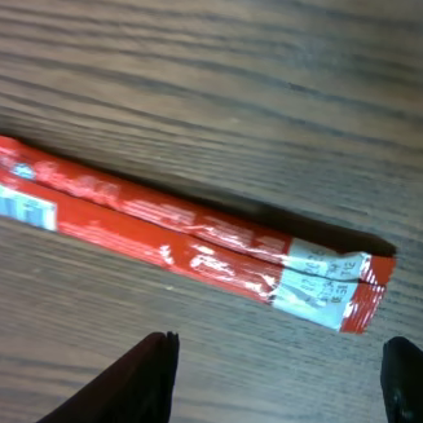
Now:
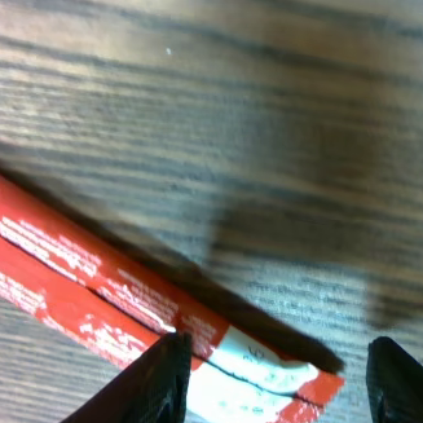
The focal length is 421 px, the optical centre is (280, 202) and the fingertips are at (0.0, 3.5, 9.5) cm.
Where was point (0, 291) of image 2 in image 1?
[128, 252]
